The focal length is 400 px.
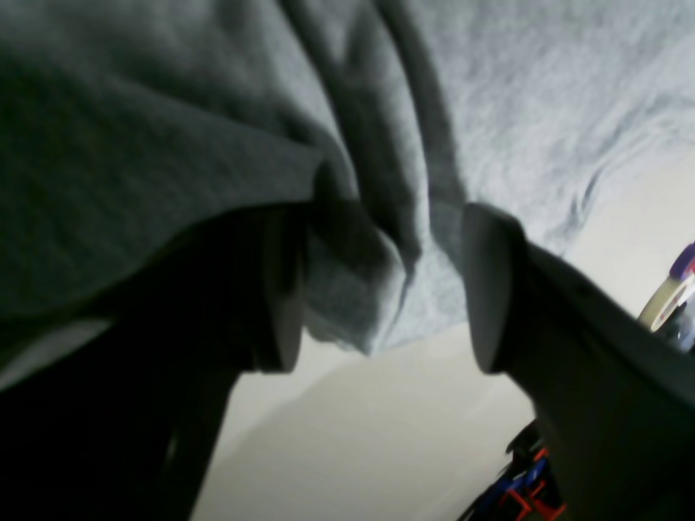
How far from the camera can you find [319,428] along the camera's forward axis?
19.2 centimetres

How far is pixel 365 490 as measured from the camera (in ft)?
0.894

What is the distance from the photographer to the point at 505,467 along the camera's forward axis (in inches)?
20.04

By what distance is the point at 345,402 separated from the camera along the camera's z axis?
0.191m

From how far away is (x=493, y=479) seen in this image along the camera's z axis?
1.672 ft
